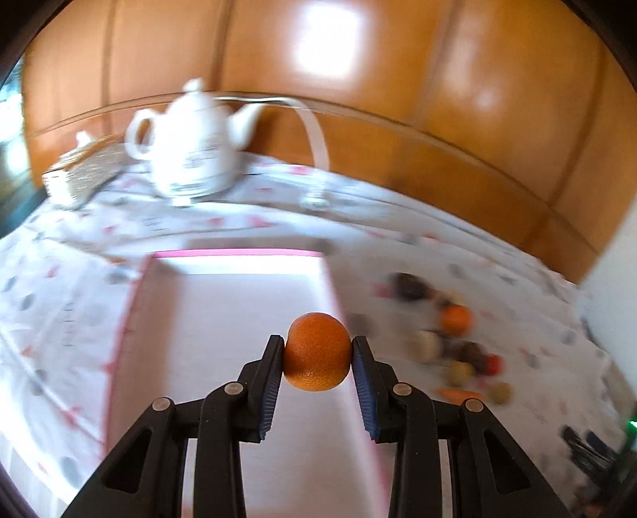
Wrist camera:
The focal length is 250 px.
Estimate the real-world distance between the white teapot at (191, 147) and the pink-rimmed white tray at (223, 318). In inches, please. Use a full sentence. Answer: The segment joining the white teapot at (191, 147) and the pink-rimmed white tray at (223, 318) has a length of 9.8 inches.
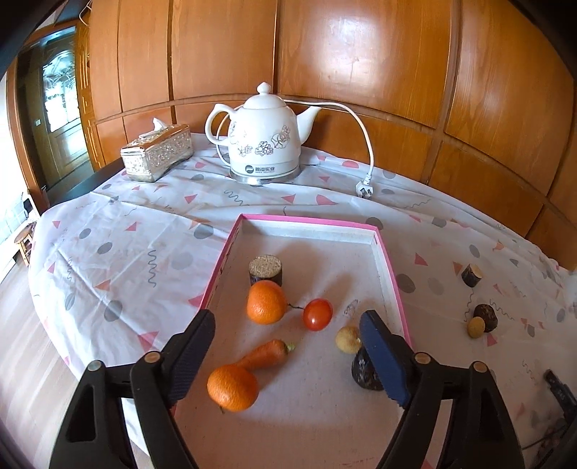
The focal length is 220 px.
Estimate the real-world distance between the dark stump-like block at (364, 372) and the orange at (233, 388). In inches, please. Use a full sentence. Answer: The segment joining the dark stump-like block at (364, 372) and the orange at (233, 388) has a length of 4.0 inches.
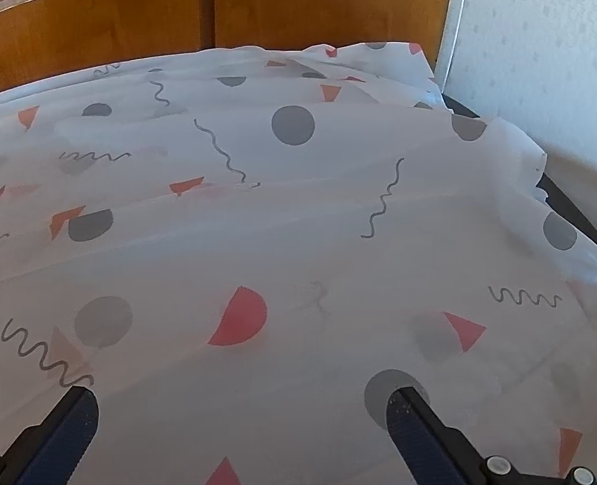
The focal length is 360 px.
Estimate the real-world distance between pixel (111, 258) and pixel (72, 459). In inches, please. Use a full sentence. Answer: The segment joining pixel (111, 258) and pixel (72, 459) has a length of 5.0 inches.
